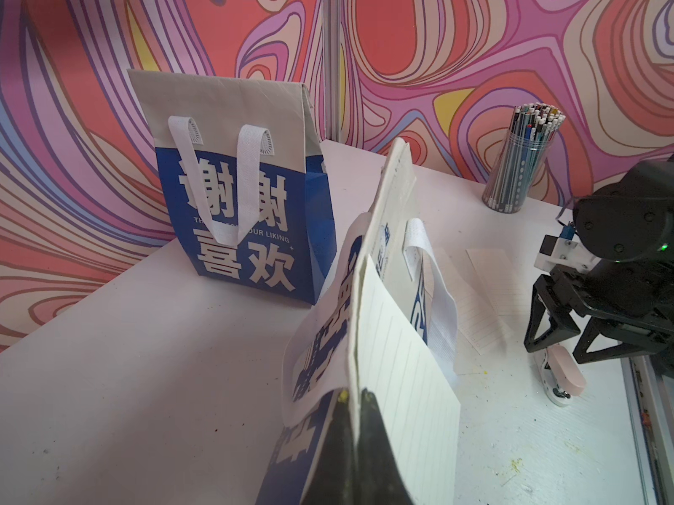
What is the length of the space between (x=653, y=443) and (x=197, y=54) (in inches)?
31.65

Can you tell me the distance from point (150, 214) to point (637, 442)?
733 millimetres

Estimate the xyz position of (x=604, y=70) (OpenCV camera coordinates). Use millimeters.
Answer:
(502, -319, 496)

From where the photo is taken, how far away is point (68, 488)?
284 mm

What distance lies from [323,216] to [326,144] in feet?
1.68

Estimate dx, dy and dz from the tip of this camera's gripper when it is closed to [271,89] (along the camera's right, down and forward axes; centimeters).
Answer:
(-6.5, -19.0, 16.6)

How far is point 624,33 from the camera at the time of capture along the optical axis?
46.0 centimetres

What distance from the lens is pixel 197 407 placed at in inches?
13.04

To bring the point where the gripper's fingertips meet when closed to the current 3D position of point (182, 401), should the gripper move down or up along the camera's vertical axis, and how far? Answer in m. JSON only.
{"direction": "down", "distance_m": 0.110}

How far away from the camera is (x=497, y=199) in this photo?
1.927 ft

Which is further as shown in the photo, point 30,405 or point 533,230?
point 533,230

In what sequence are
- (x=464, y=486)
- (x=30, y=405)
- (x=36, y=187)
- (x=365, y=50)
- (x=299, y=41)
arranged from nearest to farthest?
1. (x=464, y=486)
2. (x=30, y=405)
3. (x=36, y=187)
4. (x=299, y=41)
5. (x=365, y=50)

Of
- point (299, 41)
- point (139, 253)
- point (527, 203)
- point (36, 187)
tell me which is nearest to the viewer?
point (36, 187)

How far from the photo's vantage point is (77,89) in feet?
1.24

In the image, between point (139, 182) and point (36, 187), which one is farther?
point (139, 182)

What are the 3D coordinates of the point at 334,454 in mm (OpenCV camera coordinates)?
(0, 46, 69)

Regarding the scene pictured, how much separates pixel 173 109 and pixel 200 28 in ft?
0.88

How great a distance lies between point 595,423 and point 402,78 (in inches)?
28.28

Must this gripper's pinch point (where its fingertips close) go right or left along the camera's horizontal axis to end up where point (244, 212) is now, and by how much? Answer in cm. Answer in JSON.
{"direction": "left", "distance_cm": 10.9}

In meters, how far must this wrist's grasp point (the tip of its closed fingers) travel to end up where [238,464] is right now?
0.27

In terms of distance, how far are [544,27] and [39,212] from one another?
2.828 ft

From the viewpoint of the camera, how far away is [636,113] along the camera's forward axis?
50.6cm

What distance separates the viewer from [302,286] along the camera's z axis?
393 millimetres

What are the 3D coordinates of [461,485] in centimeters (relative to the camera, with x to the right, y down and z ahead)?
(12.4, 21.5, 27.5)

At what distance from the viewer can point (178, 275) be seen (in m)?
0.47

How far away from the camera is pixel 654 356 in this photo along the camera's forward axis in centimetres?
35.5

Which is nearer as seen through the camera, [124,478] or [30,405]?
[124,478]
